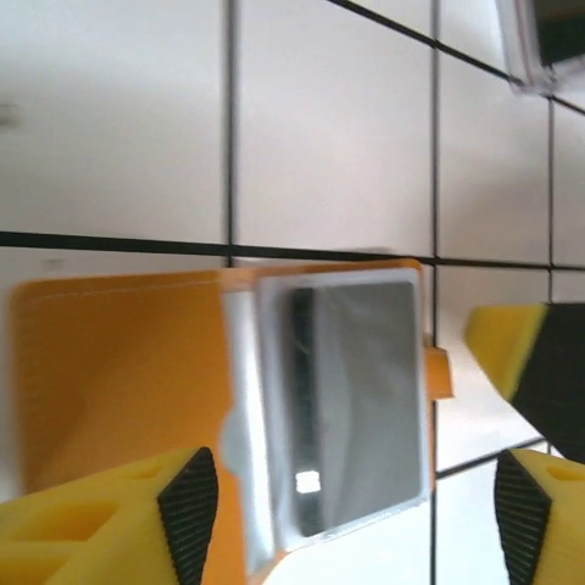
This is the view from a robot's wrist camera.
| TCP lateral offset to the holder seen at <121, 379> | left 6 centimetres |
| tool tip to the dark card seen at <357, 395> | 9 centimetres |
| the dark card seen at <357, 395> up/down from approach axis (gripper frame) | down 4 centimetres |
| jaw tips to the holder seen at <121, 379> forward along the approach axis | 4 centimetres |
